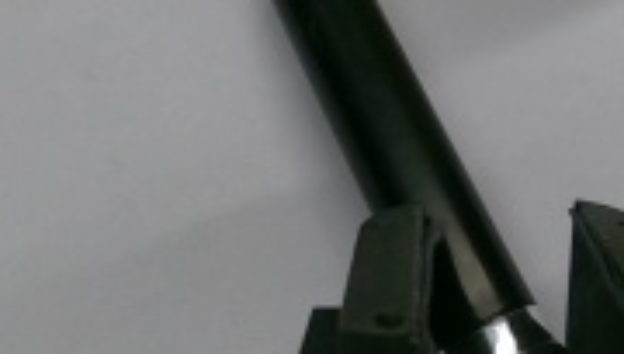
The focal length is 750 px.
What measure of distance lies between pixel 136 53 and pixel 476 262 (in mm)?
76

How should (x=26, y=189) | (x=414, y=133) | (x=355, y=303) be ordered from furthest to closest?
(x=26, y=189) > (x=414, y=133) > (x=355, y=303)

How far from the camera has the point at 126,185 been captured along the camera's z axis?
0.424ft

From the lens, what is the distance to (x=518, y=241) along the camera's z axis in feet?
0.395

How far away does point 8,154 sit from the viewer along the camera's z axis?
0.133 metres

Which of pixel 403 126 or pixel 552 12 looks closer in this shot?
pixel 403 126

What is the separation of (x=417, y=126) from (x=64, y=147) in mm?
61

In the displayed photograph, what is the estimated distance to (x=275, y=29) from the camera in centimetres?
13.8

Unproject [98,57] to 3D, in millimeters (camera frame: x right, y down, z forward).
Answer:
(-36, -21, 139)

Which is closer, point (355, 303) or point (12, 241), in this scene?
point (355, 303)

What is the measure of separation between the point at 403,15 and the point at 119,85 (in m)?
0.051

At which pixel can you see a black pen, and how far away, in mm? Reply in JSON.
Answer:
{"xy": [383, 105], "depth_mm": 116}

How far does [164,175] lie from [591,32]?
0.261ft

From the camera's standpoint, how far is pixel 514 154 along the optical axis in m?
0.126

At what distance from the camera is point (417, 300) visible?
0.251 ft

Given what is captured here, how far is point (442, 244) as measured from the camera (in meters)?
0.094

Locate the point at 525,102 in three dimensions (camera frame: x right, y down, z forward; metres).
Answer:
(0.038, -0.013, 0.129)

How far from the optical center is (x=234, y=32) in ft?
0.455
